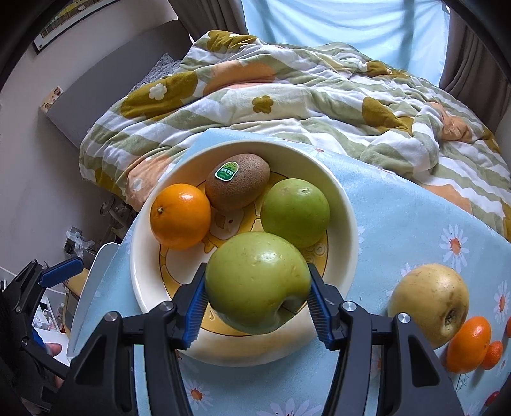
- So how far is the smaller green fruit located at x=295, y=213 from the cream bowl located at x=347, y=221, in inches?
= 1.6
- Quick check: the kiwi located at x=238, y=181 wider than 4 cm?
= yep
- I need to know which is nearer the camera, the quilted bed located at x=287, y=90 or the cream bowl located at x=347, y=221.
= cream bowl
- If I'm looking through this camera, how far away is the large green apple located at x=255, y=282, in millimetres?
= 78
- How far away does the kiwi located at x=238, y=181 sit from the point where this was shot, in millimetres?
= 160
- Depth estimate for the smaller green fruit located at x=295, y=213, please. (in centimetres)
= 12.8
